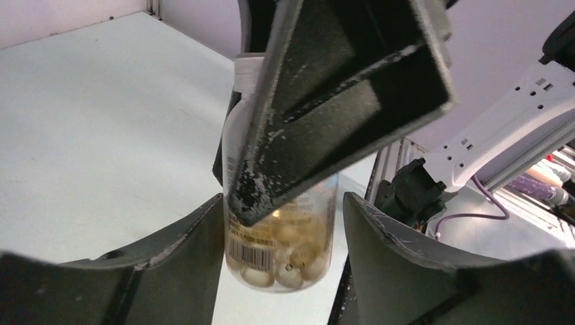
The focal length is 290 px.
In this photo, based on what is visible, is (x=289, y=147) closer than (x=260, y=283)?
Yes

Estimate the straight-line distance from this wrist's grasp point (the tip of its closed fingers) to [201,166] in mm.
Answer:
374

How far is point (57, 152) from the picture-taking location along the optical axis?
1.382 feet

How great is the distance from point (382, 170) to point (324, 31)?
1.960ft

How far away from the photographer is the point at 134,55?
62.3cm

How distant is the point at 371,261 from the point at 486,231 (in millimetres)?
679

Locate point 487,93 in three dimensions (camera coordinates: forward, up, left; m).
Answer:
(0.637, 0.152, -0.437)

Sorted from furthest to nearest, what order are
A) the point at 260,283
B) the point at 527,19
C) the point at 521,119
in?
the point at 527,19
the point at 521,119
the point at 260,283

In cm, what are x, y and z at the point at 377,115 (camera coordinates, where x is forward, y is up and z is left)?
(9.9, 1.6, -3.0)

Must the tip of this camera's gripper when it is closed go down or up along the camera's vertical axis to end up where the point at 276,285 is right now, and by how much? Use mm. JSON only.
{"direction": "down", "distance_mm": 30}

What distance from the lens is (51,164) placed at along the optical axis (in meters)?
0.41

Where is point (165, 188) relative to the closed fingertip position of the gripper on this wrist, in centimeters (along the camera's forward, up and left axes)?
(29.4, -2.0, 18.7)

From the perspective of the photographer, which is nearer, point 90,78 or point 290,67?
point 290,67

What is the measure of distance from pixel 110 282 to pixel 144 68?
0.66 m

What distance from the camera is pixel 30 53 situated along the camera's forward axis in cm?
53.0

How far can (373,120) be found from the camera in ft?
0.32

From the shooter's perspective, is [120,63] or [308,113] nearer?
[308,113]

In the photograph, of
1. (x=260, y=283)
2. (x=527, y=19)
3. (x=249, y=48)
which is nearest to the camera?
(x=260, y=283)

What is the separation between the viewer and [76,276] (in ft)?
0.15

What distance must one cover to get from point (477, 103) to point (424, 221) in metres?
0.36

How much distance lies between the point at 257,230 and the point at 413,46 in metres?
0.08

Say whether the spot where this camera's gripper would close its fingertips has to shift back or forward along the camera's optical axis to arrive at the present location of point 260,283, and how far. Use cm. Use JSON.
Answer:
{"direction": "back", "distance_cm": 3.4}

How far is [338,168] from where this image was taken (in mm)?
98

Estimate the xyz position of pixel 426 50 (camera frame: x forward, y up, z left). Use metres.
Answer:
(0.088, 0.034, -0.041)

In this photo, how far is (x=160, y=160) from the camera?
471mm

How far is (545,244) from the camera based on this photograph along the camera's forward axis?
681 millimetres

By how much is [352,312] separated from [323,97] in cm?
40.1
